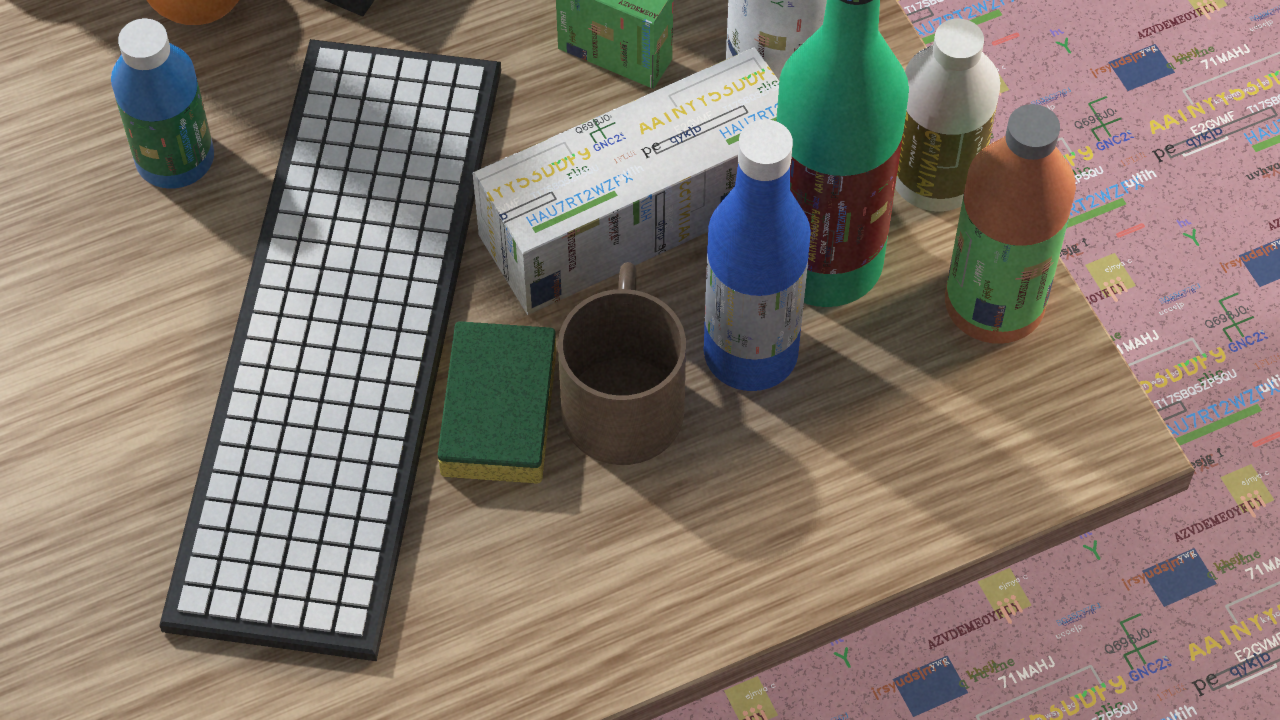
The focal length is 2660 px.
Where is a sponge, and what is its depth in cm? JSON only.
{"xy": [497, 402], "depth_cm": 163.2}
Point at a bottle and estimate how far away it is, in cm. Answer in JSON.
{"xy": [756, 266], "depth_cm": 154.3}
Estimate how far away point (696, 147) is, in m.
1.669
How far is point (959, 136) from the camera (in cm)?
166.0
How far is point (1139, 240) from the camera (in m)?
2.643
